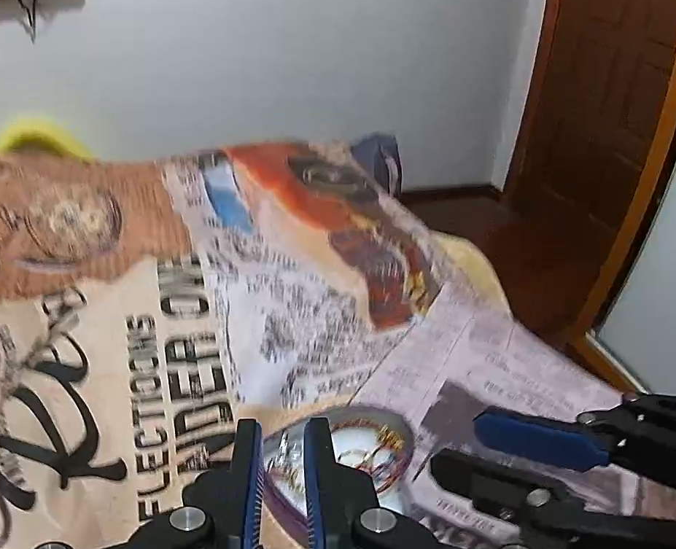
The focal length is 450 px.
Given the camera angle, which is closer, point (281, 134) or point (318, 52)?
point (318, 52)

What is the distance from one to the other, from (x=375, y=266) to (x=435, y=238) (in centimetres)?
18.8

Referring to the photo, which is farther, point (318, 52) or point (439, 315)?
point (318, 52)

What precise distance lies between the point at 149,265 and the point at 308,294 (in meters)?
0.151

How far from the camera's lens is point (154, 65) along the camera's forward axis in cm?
115.5

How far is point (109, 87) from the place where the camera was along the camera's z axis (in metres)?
1.113

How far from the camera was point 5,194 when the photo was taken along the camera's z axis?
0.451 metres

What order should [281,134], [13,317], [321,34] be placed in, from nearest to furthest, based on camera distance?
[13,317]
[321,34]
[281,134]

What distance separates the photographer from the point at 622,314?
114.3 cm

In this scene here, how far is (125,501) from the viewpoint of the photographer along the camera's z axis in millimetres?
214

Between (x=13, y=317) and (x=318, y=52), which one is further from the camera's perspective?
(x=318, y=52)

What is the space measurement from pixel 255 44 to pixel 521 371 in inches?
51.05

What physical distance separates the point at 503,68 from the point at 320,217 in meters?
1.720

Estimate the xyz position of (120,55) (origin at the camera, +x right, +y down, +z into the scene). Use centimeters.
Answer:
(-60.1, -65.6, 107.8)

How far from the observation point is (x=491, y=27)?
5.563 feet

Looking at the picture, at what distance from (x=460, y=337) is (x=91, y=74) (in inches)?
48.33

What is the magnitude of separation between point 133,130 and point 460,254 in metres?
1.082

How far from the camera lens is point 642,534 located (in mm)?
85

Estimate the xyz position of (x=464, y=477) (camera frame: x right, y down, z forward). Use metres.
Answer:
(0.047, 0.070, 0.143)

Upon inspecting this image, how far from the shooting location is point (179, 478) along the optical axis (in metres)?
0.233

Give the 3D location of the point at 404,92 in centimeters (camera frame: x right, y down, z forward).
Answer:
(27.6, -72.7, 167.6)

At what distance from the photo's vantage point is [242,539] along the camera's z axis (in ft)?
0.230

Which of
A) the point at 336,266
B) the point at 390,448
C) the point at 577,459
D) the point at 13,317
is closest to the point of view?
the point at 577,459
